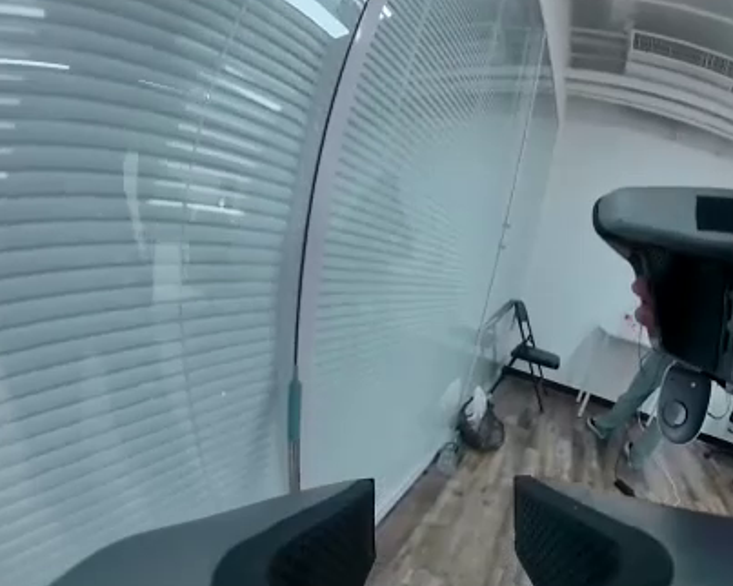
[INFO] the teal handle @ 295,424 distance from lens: 44.4 centimeters.
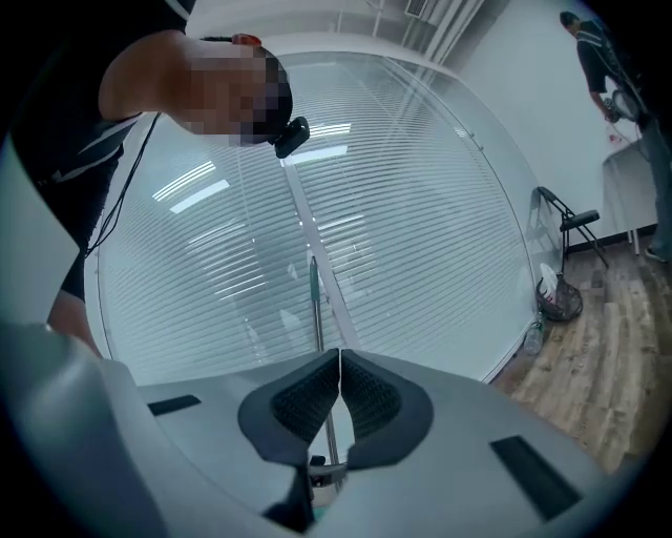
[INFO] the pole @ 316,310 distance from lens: 39.5 centimeters.
